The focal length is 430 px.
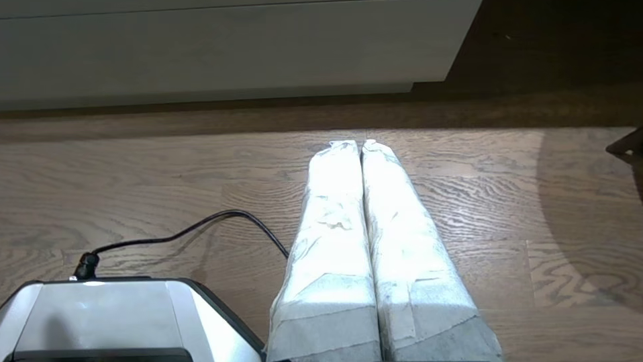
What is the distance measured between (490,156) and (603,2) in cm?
47.0

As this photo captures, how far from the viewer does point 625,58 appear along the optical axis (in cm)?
94.8

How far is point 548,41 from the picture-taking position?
3.181ft

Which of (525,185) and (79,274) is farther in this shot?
(525,185)

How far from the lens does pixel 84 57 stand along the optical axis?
0.75m

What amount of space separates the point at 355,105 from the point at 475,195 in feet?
1.05

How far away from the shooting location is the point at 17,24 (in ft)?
2.14

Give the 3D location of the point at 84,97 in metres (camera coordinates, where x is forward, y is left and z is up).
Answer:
(0.912, 0.500, 0.175)

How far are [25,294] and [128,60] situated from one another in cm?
41.2

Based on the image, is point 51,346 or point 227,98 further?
point 227,98

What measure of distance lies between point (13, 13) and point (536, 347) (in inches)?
40.74

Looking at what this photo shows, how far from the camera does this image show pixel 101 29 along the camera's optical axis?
0.67m

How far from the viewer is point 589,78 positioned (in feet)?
3.08

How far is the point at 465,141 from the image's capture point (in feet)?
3.02

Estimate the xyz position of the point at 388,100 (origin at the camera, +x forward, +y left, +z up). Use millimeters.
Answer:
(954, -150, 176)

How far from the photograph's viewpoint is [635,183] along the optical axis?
87.5cm

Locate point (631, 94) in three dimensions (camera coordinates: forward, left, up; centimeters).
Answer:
(92.6, -67.3, 18.7)

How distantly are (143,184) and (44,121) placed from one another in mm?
292

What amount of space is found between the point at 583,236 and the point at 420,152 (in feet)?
1.18

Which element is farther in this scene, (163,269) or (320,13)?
(163,269)

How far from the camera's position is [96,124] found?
3.201 feet
